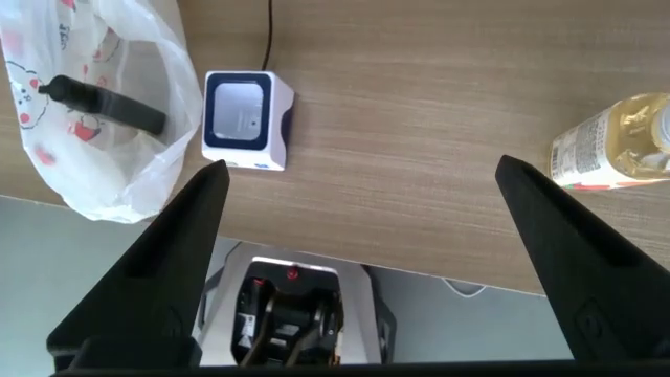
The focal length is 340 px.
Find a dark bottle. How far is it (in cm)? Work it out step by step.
Location: (89, 98)
Opposite edges: (99, 114), (107, 89)
Size in pixels = sqrt((107 - 99)^2 + (114 - 89)^2) = 26 px
True size: about 3.2 cm
Distance from the camera = focal length * true size / size in pixels = 340 * 3.2 / 26 = 41.8 cm
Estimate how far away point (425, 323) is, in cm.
106.4
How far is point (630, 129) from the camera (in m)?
0.235
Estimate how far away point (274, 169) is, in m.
0.443
